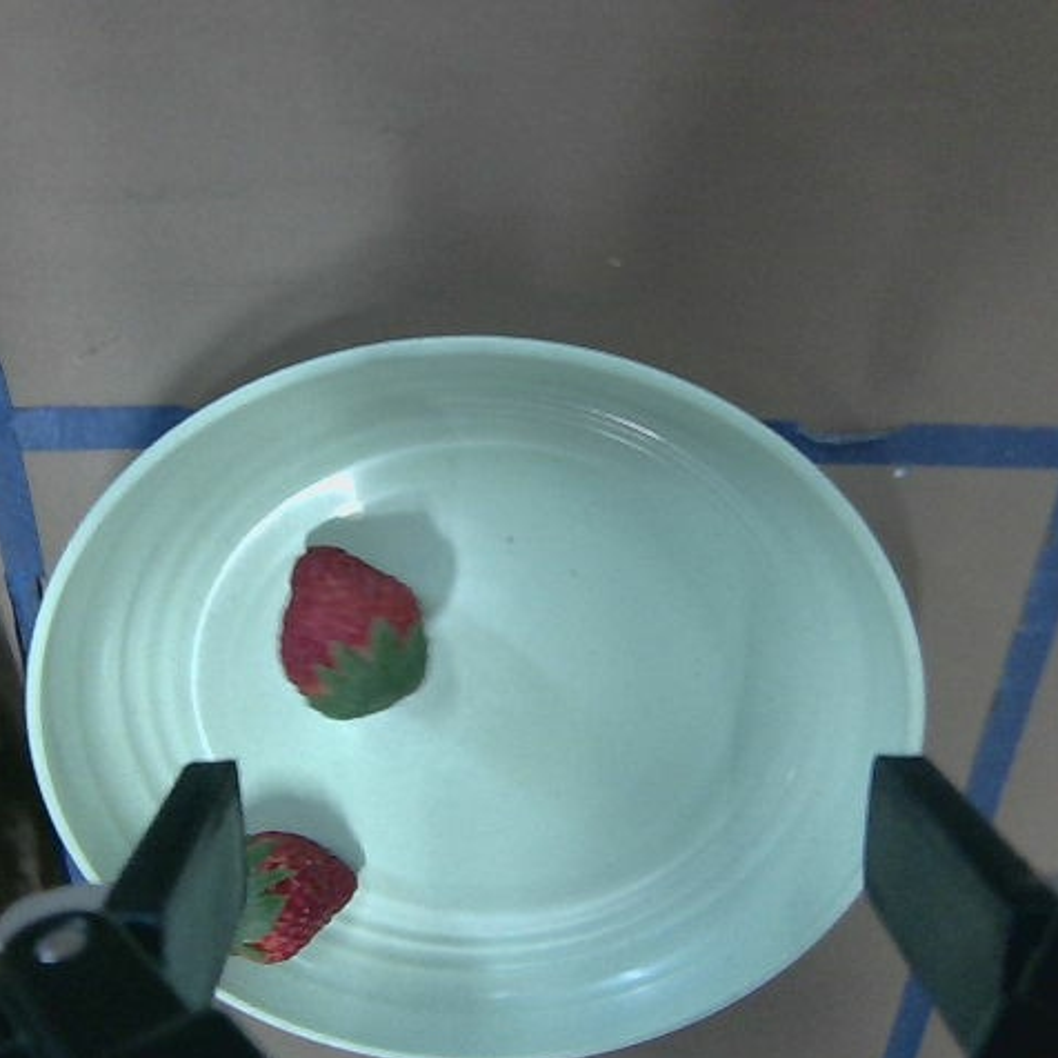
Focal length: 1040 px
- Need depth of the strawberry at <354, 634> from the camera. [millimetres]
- That's 222 millimetres.
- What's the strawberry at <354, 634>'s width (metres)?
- roughly 0.031 metres
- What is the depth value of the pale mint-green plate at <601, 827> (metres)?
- Roughly 0.262 metres.
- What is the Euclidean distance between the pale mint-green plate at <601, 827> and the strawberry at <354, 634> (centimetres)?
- Estimated: 8.7 centimetres.
